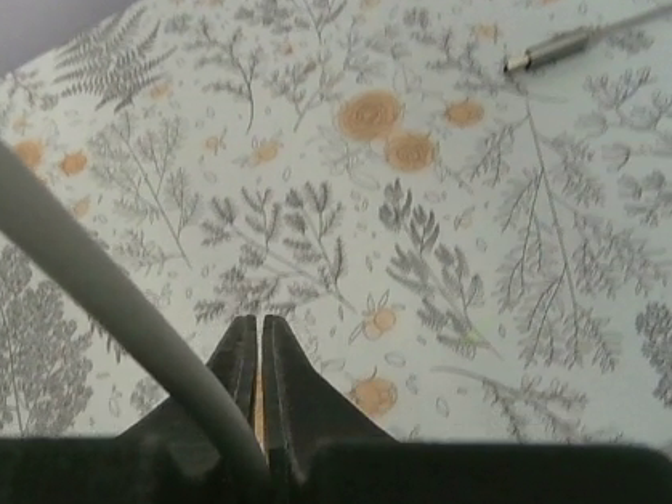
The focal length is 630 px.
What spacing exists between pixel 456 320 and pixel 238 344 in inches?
7.92

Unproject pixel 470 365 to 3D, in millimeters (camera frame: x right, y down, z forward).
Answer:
(60, 51, 293)

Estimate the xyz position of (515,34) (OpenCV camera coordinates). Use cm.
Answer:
(10.8, -13.2, 39.4)

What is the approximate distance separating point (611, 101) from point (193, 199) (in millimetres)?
242

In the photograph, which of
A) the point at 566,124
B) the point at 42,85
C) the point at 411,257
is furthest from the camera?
the point at 42,85

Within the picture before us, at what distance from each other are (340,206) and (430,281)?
70 mm

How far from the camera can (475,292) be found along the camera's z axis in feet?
1.02

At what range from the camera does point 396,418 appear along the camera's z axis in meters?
0.29

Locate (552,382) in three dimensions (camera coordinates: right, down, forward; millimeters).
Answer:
(92, 56, 281)

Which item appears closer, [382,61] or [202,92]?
[382,61]

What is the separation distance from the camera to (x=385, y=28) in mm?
425

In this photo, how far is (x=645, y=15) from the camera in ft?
1.24

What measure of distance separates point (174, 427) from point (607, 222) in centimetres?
28.1

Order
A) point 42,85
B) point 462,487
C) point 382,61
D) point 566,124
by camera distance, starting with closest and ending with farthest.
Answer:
point 462,487 < point 566,124 < point 382,61 < point 42,85

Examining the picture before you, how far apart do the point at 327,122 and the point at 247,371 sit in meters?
0.30

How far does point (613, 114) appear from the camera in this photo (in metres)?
0.35

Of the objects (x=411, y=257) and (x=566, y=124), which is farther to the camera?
(x=566, y=124)

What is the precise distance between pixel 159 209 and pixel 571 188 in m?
0.23

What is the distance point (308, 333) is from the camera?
319 mm

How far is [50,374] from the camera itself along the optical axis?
0.34 meters

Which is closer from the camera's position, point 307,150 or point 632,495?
point 632,495

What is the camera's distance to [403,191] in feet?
1.15

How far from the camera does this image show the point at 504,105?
1.203 ft
